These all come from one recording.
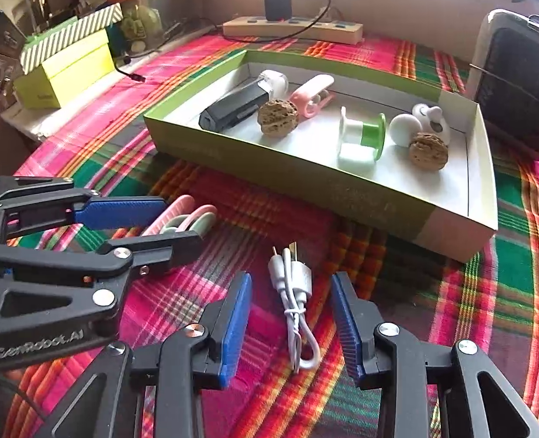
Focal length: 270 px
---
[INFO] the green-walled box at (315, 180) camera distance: 137 millimeters
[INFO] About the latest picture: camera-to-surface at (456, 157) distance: 173 millimeters
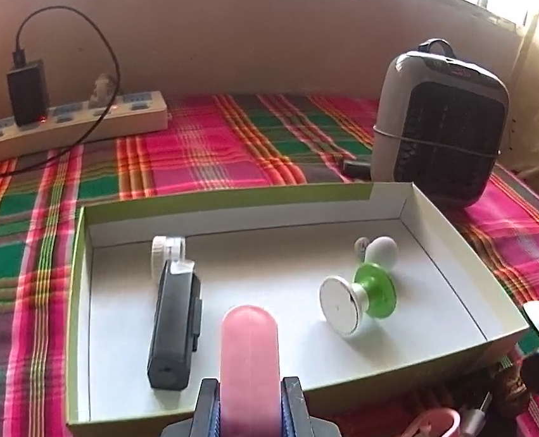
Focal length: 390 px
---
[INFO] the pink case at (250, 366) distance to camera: 105 millimeters
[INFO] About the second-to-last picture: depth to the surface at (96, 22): 306 millimeters
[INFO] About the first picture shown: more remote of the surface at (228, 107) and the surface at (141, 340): the surface at (228, 107)
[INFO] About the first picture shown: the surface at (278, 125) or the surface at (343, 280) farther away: the surface at (278, 125)
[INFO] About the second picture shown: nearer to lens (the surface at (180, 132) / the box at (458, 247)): the box at (458, 247)
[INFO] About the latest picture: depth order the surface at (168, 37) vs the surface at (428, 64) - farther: the surface at (168, 37)
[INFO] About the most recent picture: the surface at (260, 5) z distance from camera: 473 millimeters
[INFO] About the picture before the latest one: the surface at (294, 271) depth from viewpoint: 122 millimeters
